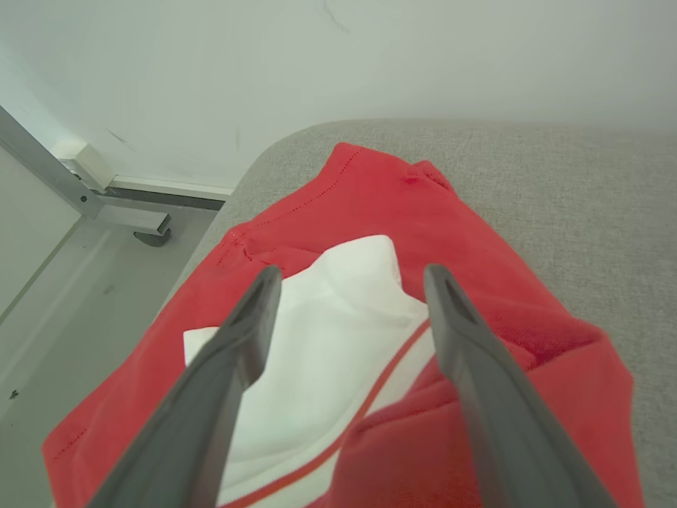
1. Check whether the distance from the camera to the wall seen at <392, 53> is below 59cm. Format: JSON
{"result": true}
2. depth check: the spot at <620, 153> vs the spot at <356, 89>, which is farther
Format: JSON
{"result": "spot at <356, 89>"}
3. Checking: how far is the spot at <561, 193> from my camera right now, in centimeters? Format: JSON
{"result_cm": 21.2}
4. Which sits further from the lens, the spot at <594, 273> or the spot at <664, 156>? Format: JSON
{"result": "spot at <664, 156>"}
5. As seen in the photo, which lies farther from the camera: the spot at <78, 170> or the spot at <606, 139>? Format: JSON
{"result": "spot at <78, 170>"}
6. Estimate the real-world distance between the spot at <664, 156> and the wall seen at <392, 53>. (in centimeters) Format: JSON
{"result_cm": 27.0}
